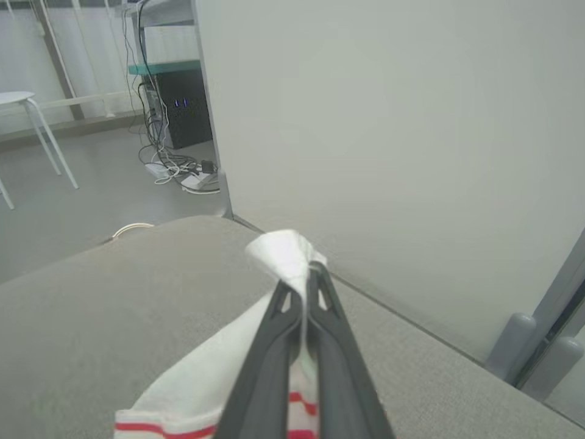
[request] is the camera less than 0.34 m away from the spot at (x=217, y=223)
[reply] nope
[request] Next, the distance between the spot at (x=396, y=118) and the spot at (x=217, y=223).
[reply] 37.0 cm
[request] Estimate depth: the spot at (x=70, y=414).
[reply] 23.3 cm
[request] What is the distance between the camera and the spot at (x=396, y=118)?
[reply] 54.9 cm
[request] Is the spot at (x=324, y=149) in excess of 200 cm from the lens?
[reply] nope
